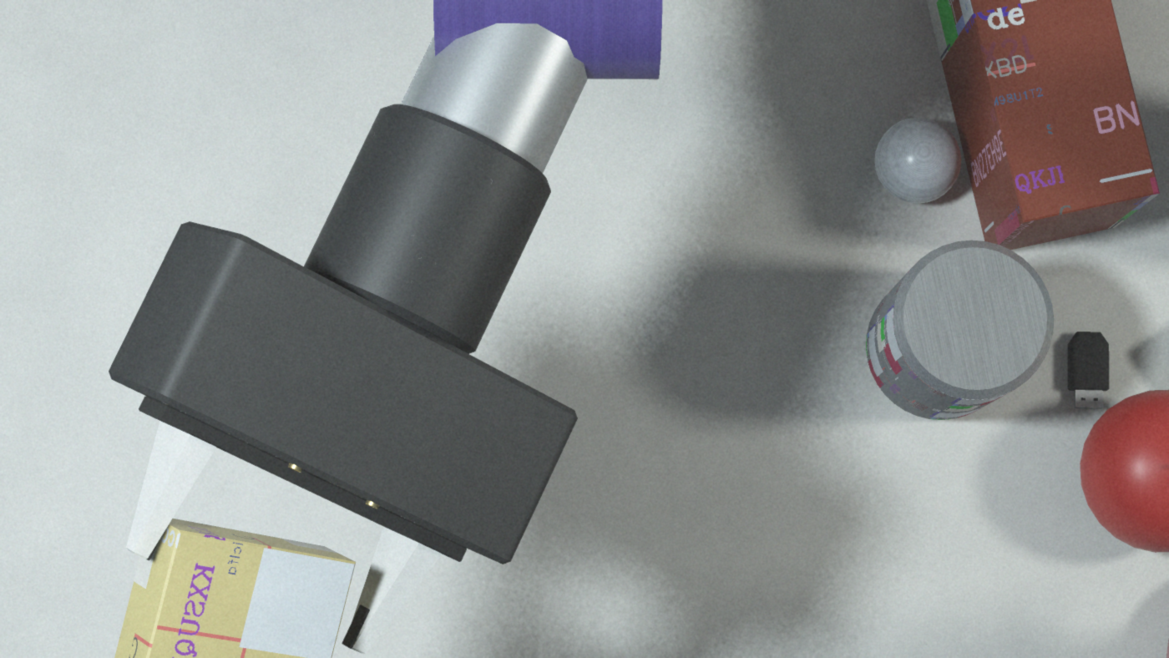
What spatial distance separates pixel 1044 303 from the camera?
109.5 centimetres

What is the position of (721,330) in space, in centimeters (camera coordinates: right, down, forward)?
(6.9, 0.1, 120.3)

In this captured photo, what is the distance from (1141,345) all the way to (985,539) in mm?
126

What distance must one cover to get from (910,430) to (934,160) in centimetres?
13.6

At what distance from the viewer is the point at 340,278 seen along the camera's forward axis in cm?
85.0

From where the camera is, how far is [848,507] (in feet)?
3.912

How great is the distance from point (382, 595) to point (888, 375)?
35.7 centimetres

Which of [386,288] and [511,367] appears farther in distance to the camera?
[511,367]

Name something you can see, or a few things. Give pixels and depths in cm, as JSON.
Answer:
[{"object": "plug", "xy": [1088, 368], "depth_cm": 119.2}]

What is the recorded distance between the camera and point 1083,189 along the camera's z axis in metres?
1.117

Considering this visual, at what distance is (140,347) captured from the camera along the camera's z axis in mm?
841

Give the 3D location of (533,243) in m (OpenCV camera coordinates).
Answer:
(-0.026, -0.043, 1.208)

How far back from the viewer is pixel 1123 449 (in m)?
1.132

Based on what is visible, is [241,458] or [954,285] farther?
[954,285]

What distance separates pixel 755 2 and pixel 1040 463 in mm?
275

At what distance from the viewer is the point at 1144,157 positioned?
111.9cm

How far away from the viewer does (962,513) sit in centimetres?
119.2

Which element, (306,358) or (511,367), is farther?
(511,367)
